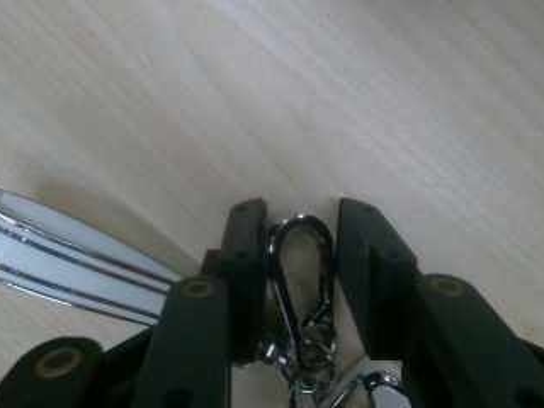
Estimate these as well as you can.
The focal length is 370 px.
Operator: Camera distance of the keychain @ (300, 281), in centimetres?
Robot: 10.4 cm
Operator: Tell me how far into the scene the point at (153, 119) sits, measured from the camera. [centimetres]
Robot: 11.4 cm
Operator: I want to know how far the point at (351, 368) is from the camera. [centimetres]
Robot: 11.0 cm
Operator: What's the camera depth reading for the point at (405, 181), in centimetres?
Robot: 11.5 cm
